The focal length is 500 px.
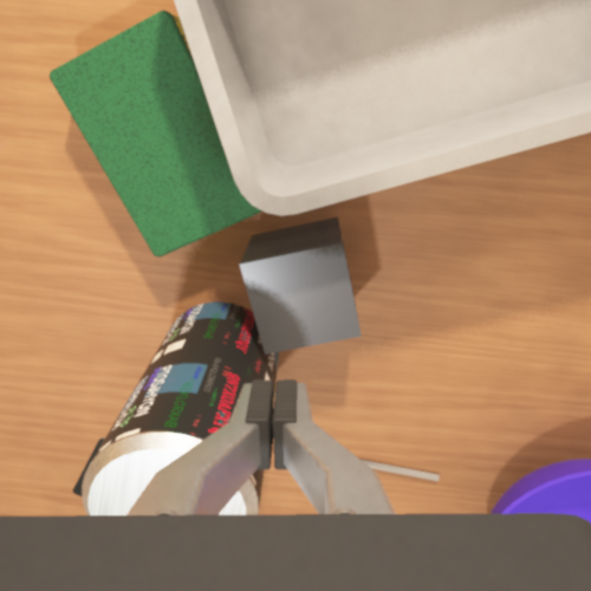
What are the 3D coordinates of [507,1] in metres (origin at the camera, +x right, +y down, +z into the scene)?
(0.094, -0.131, 0.219)

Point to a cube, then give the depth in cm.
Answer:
[300, 286], 22.8 cm

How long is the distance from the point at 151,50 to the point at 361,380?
206mm

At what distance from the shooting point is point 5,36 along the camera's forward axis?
0.235 m

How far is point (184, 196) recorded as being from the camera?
232 millimetres

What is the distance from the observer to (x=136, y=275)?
281 millimetres

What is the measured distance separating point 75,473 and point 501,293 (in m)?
0.295

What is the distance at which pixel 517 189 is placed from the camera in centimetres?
25.4

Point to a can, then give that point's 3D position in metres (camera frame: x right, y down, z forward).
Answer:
(181,407), at (-0.043, 0.042, 0.189)

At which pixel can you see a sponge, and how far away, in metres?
(154,132), 0.221 metres

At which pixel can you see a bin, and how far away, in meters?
[400, 64], 0.231 meters

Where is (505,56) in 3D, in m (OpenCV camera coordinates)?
(0.097, -0.111, 0.228)

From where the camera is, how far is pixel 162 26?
0.204 meters

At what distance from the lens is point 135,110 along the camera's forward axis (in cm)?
21.8

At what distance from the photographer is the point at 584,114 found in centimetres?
16.7

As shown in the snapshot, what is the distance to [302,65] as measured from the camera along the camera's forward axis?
233 millimetres

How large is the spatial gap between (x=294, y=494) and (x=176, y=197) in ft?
0.708

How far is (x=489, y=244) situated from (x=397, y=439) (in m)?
0.135
